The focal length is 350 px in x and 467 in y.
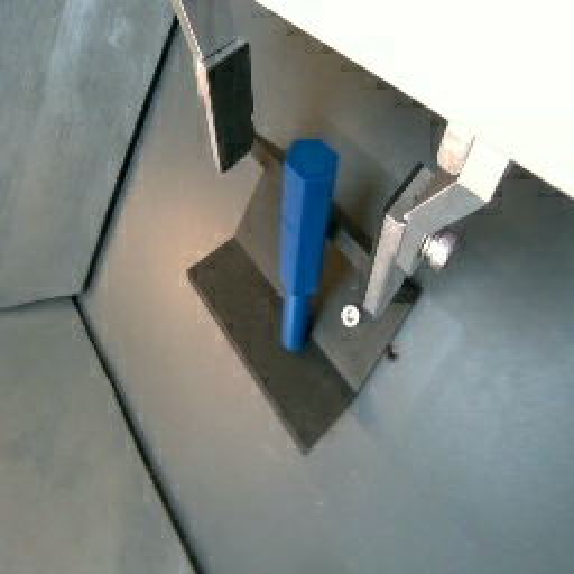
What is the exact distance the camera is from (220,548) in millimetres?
267

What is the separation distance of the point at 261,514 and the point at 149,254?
0.193m

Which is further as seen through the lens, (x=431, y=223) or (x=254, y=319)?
(x=254, y=319)

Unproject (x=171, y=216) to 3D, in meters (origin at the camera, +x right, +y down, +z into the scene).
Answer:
(-0.095, -0.046, 0.304)

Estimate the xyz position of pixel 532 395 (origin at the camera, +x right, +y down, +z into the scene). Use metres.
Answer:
(0.119, 0.039, 0.163)

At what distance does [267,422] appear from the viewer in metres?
0.245

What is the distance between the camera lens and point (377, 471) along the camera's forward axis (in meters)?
0.202

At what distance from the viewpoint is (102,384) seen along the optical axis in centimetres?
34.1

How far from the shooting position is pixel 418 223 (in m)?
0.096

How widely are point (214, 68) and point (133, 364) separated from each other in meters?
0.255

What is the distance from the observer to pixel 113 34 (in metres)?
0.298

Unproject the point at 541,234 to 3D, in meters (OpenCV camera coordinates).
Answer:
(0.122, -0.018, 0.162)

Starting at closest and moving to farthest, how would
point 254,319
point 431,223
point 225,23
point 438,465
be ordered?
1. point 431,223
2. point 225,23
3. point 438,465
4. point 254,319

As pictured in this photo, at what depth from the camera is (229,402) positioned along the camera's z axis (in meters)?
0.265

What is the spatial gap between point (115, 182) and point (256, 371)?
229 millimetres

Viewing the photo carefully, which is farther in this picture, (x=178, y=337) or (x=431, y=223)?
(x=178, y=337)

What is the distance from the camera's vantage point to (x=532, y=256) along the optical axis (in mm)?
164

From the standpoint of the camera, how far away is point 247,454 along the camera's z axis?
255 mm

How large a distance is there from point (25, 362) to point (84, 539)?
0.508 ft

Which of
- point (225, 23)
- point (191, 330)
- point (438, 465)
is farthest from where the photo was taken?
point (191, 330)

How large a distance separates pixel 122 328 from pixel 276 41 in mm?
242

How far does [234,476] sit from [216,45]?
217mm
